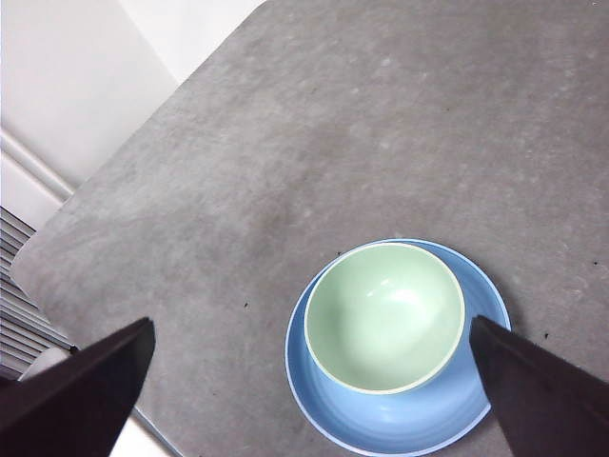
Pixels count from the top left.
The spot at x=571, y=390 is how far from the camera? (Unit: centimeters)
Its depth is about 8.0cm.
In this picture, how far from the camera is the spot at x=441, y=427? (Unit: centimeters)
Its depth is about 33.5cm.
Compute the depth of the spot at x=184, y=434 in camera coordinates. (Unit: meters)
About 0.424m.
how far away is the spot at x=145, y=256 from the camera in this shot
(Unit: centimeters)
I'd say 59.9cm.
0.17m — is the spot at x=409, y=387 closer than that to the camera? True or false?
false
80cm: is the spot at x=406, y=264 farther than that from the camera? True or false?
false
